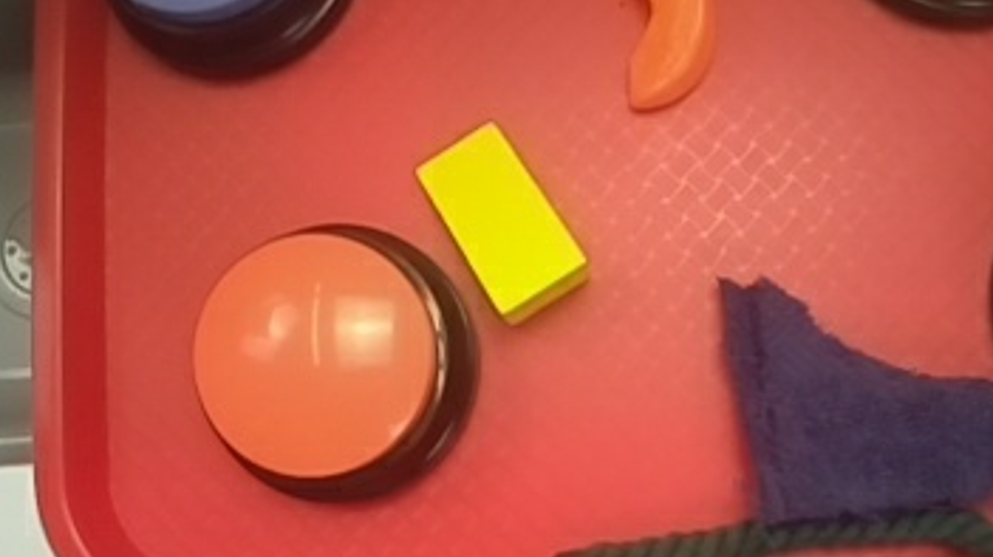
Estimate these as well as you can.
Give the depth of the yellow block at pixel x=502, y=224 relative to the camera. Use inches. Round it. Approx. 12 inches
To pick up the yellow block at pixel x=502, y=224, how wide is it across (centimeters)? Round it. Approx. 3 centimeters
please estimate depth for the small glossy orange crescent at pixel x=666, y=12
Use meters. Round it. Approx. 0.30 meters
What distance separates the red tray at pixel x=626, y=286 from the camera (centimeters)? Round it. Approx. 31 centimeters
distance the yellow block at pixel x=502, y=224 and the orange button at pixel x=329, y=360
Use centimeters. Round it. Approx. 7 centimeters
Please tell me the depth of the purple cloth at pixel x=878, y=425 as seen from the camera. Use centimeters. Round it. Approx. 29 centimeters
